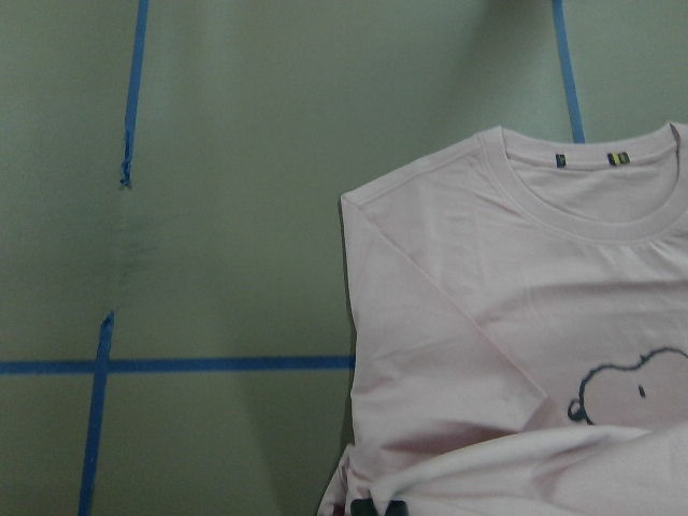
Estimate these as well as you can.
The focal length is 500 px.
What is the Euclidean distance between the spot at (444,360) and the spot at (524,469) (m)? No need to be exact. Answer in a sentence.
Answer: Going straight from the spot at (444,360) to the spot at (524,469) covers 0.09 m.
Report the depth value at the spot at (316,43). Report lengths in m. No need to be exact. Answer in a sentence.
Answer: From the lens, the spot at (316,43) is about 0.47 m away.
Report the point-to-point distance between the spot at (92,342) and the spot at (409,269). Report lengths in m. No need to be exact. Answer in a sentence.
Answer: Measured point to point, the spot at (92,342) and the spot at (409,269) are 0.26 m apart.
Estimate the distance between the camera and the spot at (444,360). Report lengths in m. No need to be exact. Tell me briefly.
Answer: The scene depth at the spot at (444,360) is 0.38 m.
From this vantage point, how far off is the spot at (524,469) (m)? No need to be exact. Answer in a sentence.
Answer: The range from the camera to the spot at (524,469) is 0.32 m.
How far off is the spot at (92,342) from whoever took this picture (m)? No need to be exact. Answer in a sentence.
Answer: From the look of it, the spot at (92,342) is 0.40 m from the camera.
